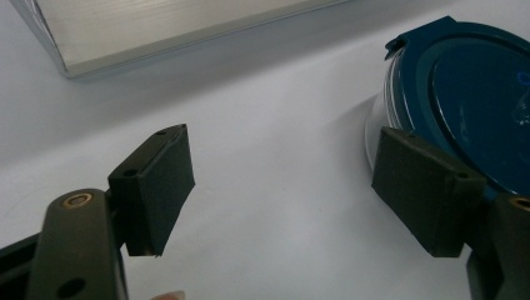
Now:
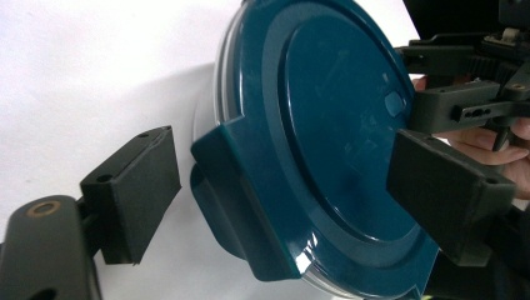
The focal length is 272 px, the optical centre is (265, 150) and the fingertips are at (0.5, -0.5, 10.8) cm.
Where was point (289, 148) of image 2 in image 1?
[451, 146]
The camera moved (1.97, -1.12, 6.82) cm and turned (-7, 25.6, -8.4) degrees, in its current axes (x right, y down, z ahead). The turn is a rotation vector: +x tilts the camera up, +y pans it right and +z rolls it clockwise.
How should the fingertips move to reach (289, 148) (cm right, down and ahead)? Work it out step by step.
Match in image 1: (451, 146)
Lens distortion: small, but the point shifts too little to triangulate reliably
Depth by eye ≈ 9.2 cm
Right of the camera = (x - centre x) * depth / focal length = (289 - 265) * 9.2 / 272 = 0.8 cm
Down from the camera = (y - centre y) * depth / focal length = (148 - 150) * 9.2 / 272 = -0.1 cm
From the fingertips = (right, down, depth) - fingertips = (0.8, -0.1, 9.2) - (0.5, -0.5, 10.8) = (0.3, 0.4, -1.6) cm
Between the fingers? yes
